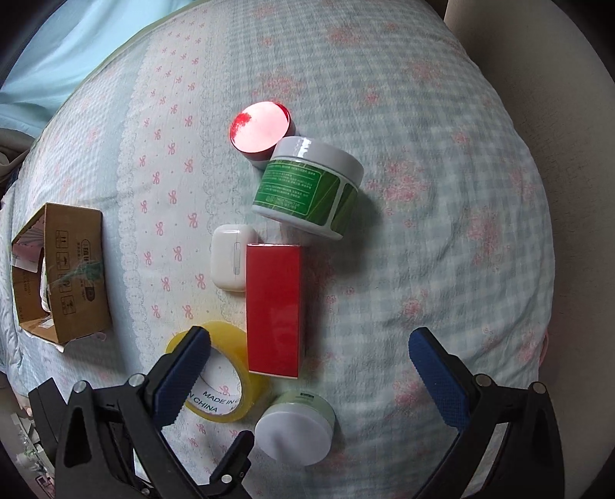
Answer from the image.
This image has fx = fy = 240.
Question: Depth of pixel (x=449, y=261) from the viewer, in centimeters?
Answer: 17.8

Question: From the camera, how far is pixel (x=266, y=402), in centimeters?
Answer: 20.5

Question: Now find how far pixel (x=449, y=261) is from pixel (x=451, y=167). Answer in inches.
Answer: 3.5

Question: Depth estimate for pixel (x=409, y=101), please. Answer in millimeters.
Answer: 179

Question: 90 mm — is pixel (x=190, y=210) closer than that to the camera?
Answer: Nope.

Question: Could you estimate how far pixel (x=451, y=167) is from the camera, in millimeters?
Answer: 175

